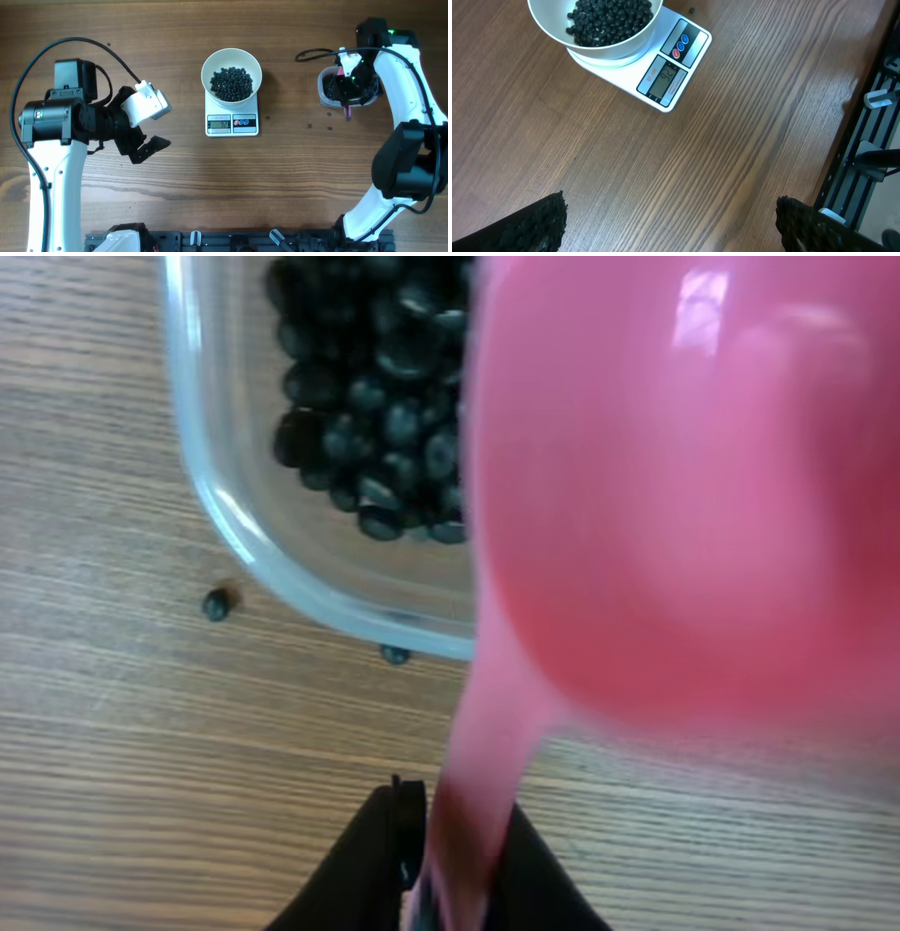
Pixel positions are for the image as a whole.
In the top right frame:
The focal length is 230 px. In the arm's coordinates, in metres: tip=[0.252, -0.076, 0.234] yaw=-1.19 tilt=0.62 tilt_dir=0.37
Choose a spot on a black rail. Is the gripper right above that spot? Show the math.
Black rail: at (872, 140)
Going straight down, the gripper lands at: (674, 177)
Gap right in the picture: about 0.303 m
Gap up in the picture: about 0.057 m
Picture right, in the arm's axes = (cos(yaw), sin(yaw)) = (cos(-1.19), sin(-1.19)) = (0.372, -0.928)
Picture up, in the arm's axes = (-sin(yaw), cos(yaw)) = (0.928, 0.372)
Move = gap right * picture right + gap up * picture up = 0.303 * (0.372, -0.928) + 0.057 * (0.928, 0.372) = (0.166, -0.260) m
Target = tip + move = (0.252, -0.076) + (0.166, -0.260) = (0.418, -0.336) m
Length of the move = sqrt(0.166^2 + (-0.260)^2) = 0.308 m
Lined up (within 0.02 m)? 0.308 >= 0.02, so no
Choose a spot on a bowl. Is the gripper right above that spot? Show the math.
Bowl: at (550, 21)
Going straight down, the gripper lands at: (674, 177)
Gap right in the picture: about -0.162 m
Gap up in the picture: about 0.198 m
Picture right, in the arm's axes = (cos(yaw), sin(yaw)) = (cos(-1.19), sin(-1.19)) = (0.372, -0.928)
Picture up, in the arm's axes = (-sin(yaw), cos(yaw)) = (0.928, 0.372)
Move = gap right * picture right + gap up * picture up = -0.162 * (0.372, -0.928) + 0.198 * (0.928, 0.372) = (0.123, 0.224) m
Target = tip + move = (0.252, -0.076) + (0.123, 0.224) = (0.375, 0.148) m
Length of the move = sqrt(0.123^2 + 0.224^2) = 0.256 m
Lined up (within 0.02 m)? 0.256 >= 0.02, so no
